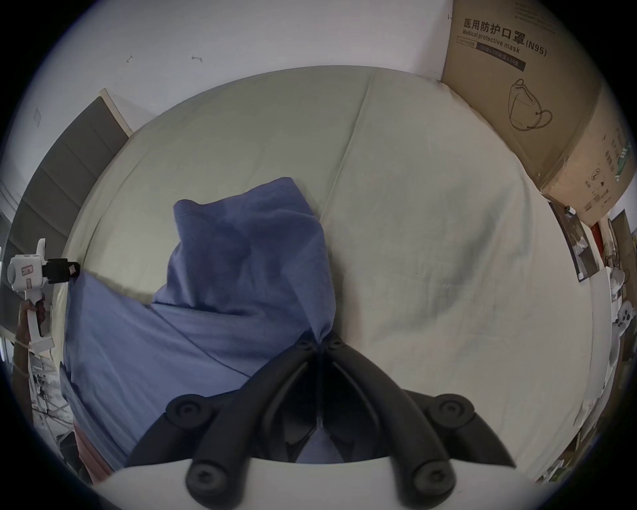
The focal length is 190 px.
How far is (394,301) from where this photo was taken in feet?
0.417

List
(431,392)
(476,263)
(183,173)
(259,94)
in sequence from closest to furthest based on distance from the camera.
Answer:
1. (431,392)
2. (476,263)
3. (183,173)
4. (259,94)

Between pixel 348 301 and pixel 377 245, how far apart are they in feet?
0.165

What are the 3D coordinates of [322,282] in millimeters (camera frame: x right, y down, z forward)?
(3, 17, 121)

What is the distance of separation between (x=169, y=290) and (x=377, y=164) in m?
0.238

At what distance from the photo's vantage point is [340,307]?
0.423 ft

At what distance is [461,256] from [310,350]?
0.483ft

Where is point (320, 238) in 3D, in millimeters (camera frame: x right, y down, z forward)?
(1, -12, 134)

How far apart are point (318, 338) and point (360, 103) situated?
356 millimetres

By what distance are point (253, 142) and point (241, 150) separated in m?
0.022

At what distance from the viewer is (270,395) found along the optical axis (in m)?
0.052

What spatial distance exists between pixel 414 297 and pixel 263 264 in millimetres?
115

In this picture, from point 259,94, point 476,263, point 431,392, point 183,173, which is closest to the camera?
point 431,392

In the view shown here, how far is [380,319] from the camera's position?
0.405ft

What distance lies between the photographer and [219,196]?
183 mm

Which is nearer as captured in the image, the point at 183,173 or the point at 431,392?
the point at 431,392

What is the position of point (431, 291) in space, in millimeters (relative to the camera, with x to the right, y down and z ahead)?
(87, 28, 127)

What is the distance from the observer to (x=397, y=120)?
224mm

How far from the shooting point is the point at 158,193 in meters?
0.206

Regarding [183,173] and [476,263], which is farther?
[183,173]

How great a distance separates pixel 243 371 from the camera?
0.355ft

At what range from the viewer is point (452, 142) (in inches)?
7.99

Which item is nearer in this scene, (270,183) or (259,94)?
(270,183)
